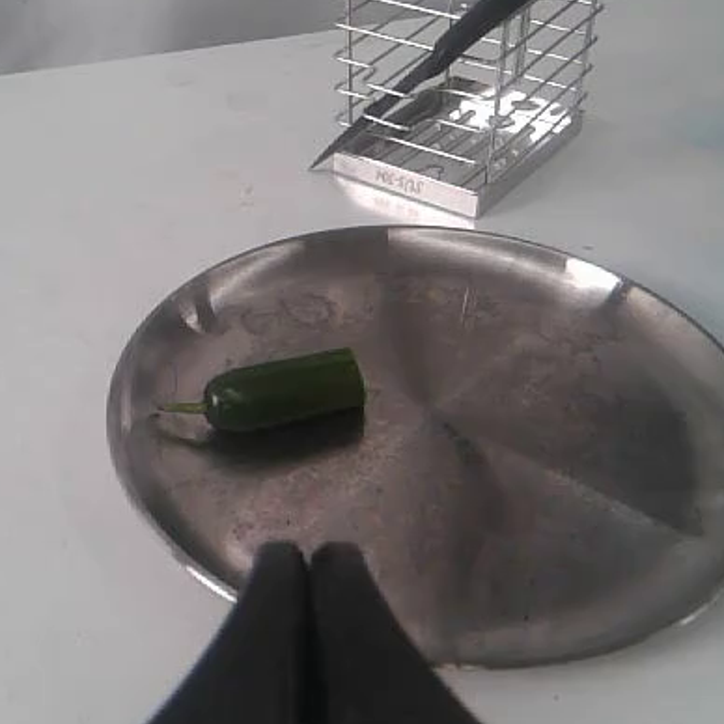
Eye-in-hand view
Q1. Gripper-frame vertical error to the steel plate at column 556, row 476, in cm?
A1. down by 8.9 centimetres

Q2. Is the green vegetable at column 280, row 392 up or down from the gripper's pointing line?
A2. down

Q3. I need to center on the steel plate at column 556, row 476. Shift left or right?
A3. right

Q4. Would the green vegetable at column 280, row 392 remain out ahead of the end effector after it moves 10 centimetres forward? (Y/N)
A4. Y

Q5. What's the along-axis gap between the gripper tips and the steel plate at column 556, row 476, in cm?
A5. 20.9 centimetres

